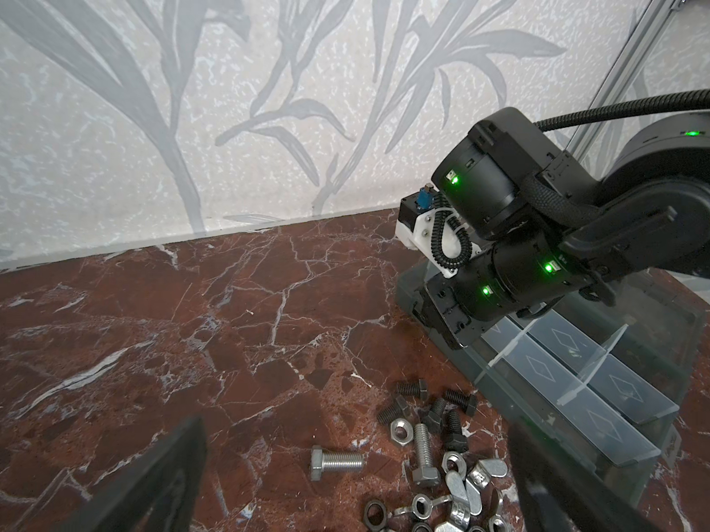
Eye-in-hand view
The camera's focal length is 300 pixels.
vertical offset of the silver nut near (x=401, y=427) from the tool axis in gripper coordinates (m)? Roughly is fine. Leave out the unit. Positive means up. -0.20
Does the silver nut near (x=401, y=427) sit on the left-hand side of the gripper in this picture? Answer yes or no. No
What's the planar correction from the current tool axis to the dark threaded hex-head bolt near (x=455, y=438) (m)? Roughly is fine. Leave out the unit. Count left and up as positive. -0.10, -0.20
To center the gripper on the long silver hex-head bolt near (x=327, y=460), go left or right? left
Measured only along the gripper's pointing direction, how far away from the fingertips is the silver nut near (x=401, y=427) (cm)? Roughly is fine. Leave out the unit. 15
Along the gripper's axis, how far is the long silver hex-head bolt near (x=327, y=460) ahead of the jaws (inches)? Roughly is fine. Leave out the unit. 5
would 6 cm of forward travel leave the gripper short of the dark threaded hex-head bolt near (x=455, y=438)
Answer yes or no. Yes
